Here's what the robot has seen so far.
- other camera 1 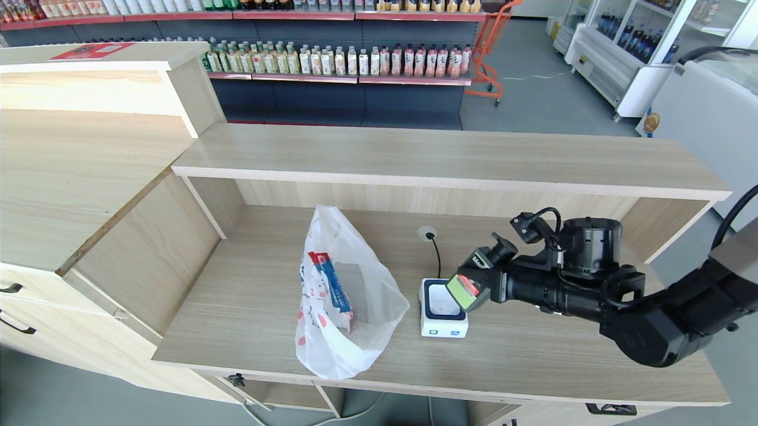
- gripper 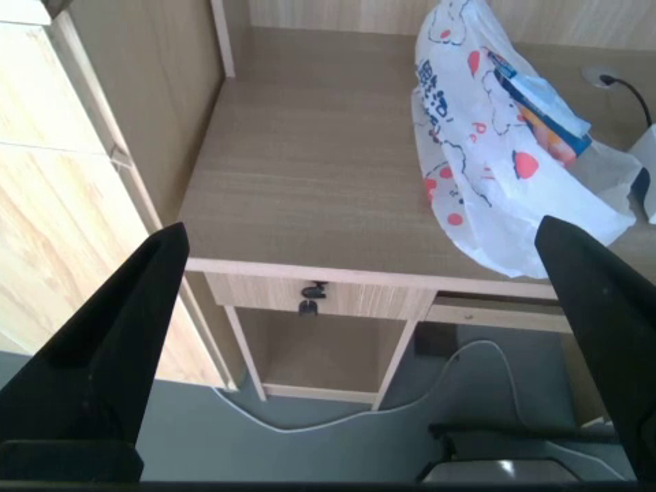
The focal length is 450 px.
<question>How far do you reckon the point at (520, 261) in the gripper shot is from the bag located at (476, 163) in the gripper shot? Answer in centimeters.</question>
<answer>Estimated: 11.5 centimeters.</answer>
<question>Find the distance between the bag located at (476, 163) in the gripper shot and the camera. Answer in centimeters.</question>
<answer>The bag located at (476, 163) in the gripper shot sits about 49.6 centimeters away.</answer>
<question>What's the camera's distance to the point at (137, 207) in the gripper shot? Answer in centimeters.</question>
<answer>About 50.1 centimeters.</answer>
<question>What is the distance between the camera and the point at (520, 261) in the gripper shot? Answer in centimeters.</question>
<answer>It's 47.3 centimeters away.</answer>
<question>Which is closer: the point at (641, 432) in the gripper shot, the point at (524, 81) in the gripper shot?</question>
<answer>I'd say the point at (641, 432) in the gripper shot.</answer>
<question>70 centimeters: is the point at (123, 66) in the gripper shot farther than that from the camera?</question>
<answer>No</answer>
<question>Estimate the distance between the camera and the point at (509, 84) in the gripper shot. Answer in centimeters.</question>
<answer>The camera is 47.0 centimeters from the point at (509, 84) in the gripper shot.</answer>
